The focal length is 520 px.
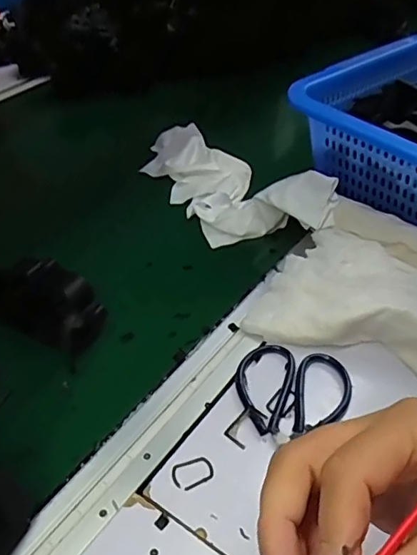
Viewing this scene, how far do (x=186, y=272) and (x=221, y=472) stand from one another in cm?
20.9

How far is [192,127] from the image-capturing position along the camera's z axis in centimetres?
66.1

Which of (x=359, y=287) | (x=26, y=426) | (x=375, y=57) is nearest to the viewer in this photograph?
(x=26, y=426)

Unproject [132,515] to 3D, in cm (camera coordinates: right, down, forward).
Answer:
(-4.7, 14.7, 30.9)

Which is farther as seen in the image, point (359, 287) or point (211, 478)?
point (359, 287)

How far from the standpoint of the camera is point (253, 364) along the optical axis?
390 millimetres

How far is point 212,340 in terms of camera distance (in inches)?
16.37

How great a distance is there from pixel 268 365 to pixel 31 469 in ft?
0.597

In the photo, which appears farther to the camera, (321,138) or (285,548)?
(321,138)

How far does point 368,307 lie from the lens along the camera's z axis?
0.384m

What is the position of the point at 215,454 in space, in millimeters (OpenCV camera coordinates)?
(5, 118, 338)

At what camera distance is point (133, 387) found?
388 mm

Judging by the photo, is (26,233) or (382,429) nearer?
(382,429)

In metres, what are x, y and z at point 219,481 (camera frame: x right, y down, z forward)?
(0.007, 0.132, 0.325)

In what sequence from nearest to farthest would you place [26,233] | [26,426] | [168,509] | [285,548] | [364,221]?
[285,548], [168,509], [26,426], [364,221], [26,233]

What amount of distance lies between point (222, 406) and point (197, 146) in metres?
0.359

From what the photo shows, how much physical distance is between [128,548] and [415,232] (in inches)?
12.89

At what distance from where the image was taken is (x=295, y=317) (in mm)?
408

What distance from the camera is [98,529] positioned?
30.4 centimetres

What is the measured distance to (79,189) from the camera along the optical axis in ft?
2.417

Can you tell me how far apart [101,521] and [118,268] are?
24.2cm

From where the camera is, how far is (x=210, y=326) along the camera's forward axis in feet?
1.406

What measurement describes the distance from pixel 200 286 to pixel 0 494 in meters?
0.244
